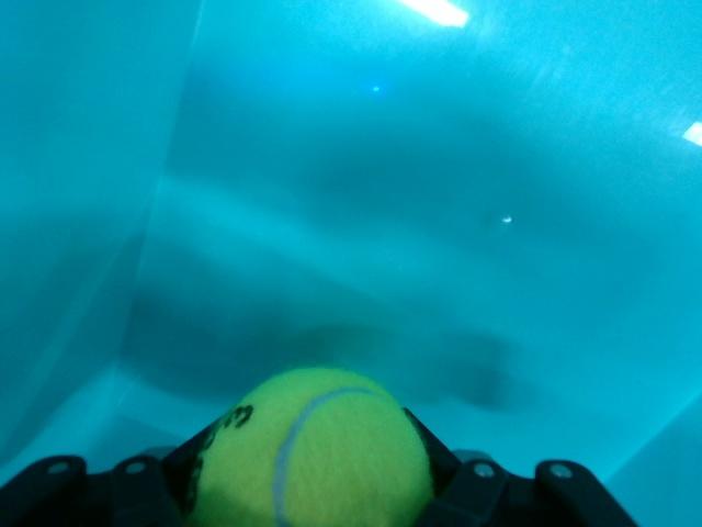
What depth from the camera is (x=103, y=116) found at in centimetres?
10.0

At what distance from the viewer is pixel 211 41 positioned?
0.408 ft

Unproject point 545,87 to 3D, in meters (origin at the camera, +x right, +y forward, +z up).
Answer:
(0.056, 0.124, 0.052)

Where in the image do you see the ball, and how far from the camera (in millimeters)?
[313,450], 94 millimeters

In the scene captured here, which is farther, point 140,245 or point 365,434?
point 140,245

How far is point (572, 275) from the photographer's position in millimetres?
149

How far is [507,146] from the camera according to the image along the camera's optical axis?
132 millimetres

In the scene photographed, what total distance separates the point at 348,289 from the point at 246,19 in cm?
9.2

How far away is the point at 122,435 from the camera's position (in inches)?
7.06

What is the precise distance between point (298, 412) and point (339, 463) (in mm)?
17

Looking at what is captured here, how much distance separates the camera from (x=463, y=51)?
0.121m

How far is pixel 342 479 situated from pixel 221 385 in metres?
0.106

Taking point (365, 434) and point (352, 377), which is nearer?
point (365, 434)

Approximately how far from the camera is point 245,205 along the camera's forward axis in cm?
14.6

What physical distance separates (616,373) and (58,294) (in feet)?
0.638

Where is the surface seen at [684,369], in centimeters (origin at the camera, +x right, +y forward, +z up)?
(12.8, 16.3, -4.0)

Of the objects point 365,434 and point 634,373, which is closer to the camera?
point 365,434

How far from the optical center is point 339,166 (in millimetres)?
137
